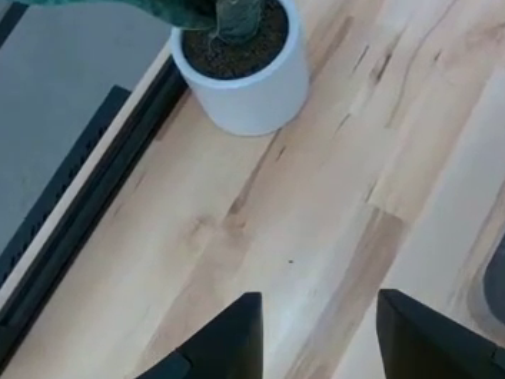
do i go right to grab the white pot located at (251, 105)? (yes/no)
no

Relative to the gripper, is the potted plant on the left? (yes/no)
yes

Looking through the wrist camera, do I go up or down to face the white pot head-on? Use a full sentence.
As shown by the wrist cam, the gripper reaches the white pot in aim by moving up.

